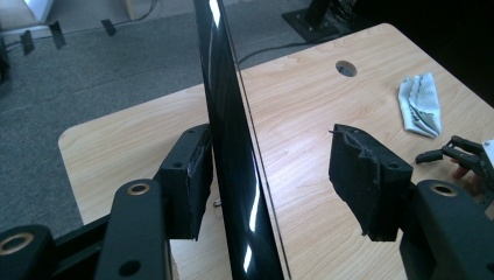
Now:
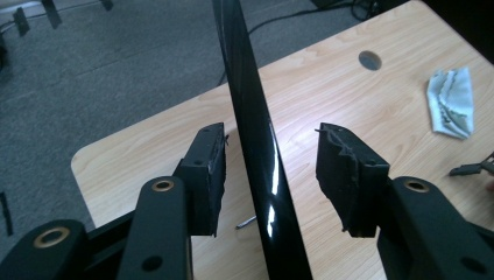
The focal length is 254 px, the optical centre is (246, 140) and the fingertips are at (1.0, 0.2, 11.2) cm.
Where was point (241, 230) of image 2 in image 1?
[218, 208]
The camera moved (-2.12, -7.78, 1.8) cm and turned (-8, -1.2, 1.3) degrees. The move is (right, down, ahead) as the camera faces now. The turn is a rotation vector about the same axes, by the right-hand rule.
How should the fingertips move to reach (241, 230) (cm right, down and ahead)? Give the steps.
Match in image 1: (218, 208)
Lens distortion: small
With the camera's turn undone = (218, 208) rotated by (8, 1.2, -1.3) degrees = (225, 172)
Parallax in y = 172 - 230 = -58 px
Pixels from centre = 172 - 140 = 32 px
Depth = (focal length * move down - pixels from centre * move ahead) / parallax = (254 * (-7.78) - 32 * 1.8) / (-58) = (-1976.12 - 57.6) / (-58) = -2033.72 / (-58) = 35.1 cm
Right of the camera = (x - centre x) * depth / focal length = (241 - 246) * 35.1 / 254 = -0.7 cm
Down from the camera = (y - centre y) * depth / focal length = (230 - 140) * 35.1 / 254 = 12.4 cm
From the fingertips = (right, down, depth) - fingertips = (-0.7, 12.4, 35.1) - (1.0, 0.2, 11.2) = (-1.7, 12.2, 23.9) cm
Would closing now pinch that exact spot? no
